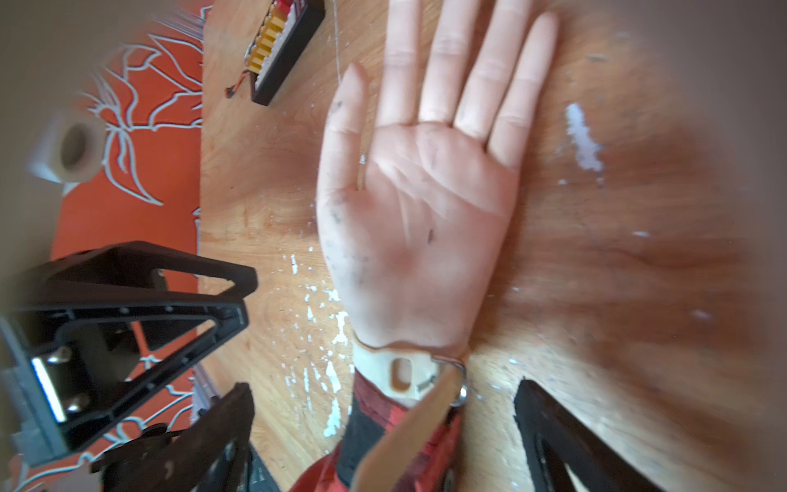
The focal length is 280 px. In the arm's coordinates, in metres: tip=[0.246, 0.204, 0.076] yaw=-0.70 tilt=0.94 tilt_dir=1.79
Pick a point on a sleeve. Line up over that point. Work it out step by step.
Sleeve: at (375, 415)
Spot straight below the gripper: (448, 369)
Error right in the picture ≈ -0.028 m
Error up in the picture ≈ -0.024 m
Picture right, in the arm's axes = (cos(yaw), sin(yaw)) = (cos(-0.70), sin(-0.70)) = (0.765, -0.644)
Picture up, in the arm's axes = (-sin(yaw), cos(yaw)) = (0.644, 0.765)
Move = error right * picture right + error up * picture up = -0.028 * (0.765, -0.644) + (-0.024) * (0.644, 0.765) = (-0.037, 0.000) m
Goal = tip + move = (0.246, 0.204) + (-0.037, 0.000) = (0.209, 0.204) m
Distance to move = sqrt((-0.037)^2 + 0.000^2) = 0.037 m
Lined up before the move (within 0.02 m)? 0.037 >= 0.02, so no
